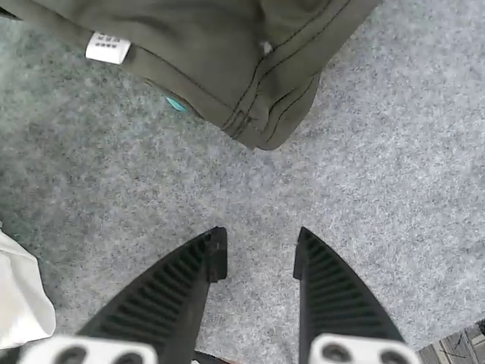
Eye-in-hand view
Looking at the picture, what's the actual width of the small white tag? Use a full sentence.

The small white tag is roughly 11mm across.

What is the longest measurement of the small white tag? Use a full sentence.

The length of the small white tag is about 16mm.

